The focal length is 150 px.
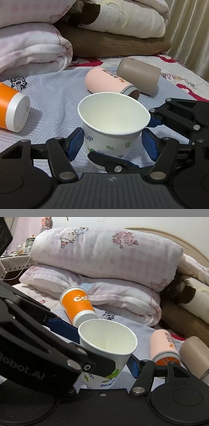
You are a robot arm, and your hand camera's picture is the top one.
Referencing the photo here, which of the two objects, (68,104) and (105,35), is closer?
(68,104)

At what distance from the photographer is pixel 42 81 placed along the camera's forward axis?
0.332 meters

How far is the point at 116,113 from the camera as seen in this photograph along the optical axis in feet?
0.580

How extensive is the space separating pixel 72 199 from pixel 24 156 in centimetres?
4.2

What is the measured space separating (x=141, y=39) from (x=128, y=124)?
0.649 m

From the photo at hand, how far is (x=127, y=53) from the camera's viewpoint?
661mm

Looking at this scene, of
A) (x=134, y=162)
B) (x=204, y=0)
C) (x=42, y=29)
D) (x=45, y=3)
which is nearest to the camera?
(x=134, y=162)

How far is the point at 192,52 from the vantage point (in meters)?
1.047

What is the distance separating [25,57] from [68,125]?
0.190 m

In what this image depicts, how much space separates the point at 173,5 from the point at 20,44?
4.216 feet

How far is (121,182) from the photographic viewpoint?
0.194ft

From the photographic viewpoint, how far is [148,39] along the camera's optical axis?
721 millimetres

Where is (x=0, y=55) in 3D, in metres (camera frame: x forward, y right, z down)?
(0.261, -0.222, -0.100)

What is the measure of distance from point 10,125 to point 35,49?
19.4 cm

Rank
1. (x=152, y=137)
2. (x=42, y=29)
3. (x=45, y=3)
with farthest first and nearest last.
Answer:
(x=42, y=29)
(x=45, y=3)
(x=152, y=137)

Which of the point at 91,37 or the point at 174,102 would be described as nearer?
the point at 174,102

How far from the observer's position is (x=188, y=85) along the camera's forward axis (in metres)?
0.615

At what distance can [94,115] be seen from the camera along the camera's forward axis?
0.170 m

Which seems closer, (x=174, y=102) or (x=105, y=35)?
(x=174, y=102)

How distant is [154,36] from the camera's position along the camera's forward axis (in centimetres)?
71.4

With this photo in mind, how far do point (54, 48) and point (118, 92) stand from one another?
0.193 m

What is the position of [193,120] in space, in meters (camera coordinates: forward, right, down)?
(0.155, 0.100, 0.019)

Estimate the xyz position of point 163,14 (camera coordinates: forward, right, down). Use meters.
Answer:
(0.706, 0.321, -0.499)
